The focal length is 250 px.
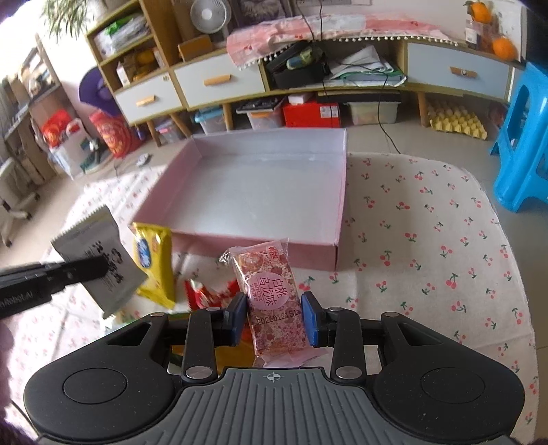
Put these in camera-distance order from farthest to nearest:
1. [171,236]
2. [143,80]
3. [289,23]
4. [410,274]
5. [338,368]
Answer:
[143,80]
[289,23]
[171,236]
[410,274]
[338,368]

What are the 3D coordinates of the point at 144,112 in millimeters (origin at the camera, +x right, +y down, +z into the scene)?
(-642, -609, 1033)

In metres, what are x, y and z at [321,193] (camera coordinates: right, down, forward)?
(0.059, -0.053, 0.316)

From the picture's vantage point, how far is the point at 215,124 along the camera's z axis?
43.44 inches

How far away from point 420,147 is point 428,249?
2.526ft

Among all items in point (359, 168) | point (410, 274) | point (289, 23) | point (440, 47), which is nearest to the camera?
point (410, 274)

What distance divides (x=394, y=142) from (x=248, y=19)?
2.728 feet

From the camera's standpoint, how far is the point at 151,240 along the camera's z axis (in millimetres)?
249

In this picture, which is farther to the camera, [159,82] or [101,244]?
[159,82]

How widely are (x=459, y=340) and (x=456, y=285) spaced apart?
57 millimetres

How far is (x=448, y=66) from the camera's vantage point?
2.011ft

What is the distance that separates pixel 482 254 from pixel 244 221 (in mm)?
287

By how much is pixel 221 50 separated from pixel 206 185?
76.5 cm

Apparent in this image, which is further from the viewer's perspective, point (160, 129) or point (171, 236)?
point (160, 129)

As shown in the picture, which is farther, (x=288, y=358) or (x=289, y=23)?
(x=289, y=23)

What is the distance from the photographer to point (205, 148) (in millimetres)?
401

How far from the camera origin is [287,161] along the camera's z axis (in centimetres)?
36.6

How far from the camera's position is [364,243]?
25.8 cm

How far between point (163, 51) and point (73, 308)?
101.3cm

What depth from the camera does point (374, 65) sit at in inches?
28.87

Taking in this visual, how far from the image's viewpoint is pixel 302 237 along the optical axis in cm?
28.4

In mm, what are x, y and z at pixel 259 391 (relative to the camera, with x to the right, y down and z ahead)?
(-3, 35, 50)

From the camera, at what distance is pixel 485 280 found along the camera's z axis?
0.640 ft
